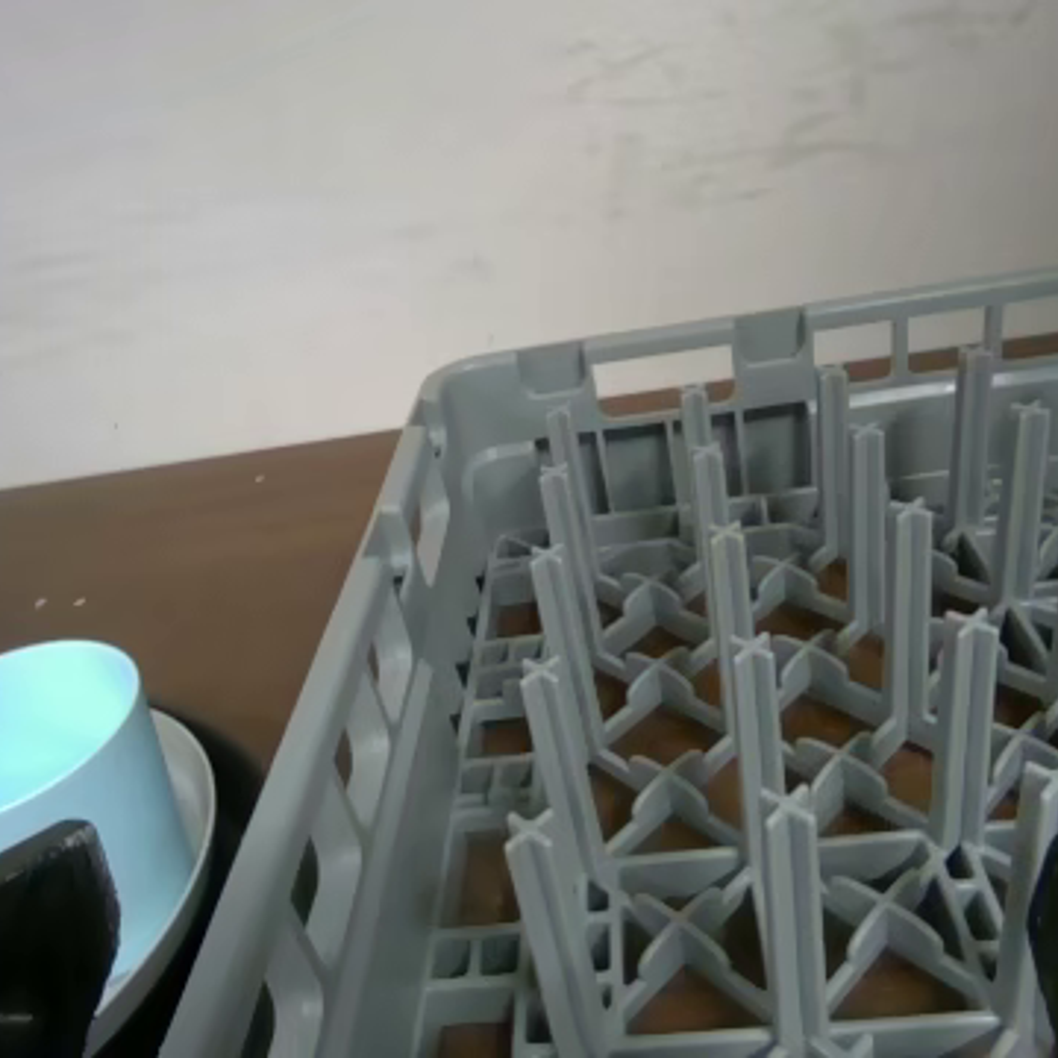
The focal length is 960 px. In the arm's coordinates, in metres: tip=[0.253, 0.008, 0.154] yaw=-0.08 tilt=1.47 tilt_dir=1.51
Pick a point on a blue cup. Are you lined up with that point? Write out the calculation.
Blue cup: pixel (22, 747)
Going straight down, the gripper lands: below the picture
Gap right in the picture ≈ -0.179 m
Gap up in the picture ≈ 0.144 m
Picture right, in the arm's axes = (cos(yaw), sin(yaw)) = (cos(-0.08), sin(-0.08)) = (0.997, -0.080)
Picture up, in the arm's axes = (-sin(yaw), cos(yaw)) = (0.080, 0.997)
Move = gap right * picture right + gap up * picture up = -0.179 * (0.997, -0.080) + 0.144 * (0.080, 0.997) = (-0.167, 0.158) m
Target = tip + move = (0.253, 0.008) + (-0.167, 0.158) = (0.086, 0.166) m
Distance to move = sqrt((-0.167)^2 + 0.158^2) = 0.230 m
Lined up (within 0.02 m)? 0.230 >= 0.02, so no
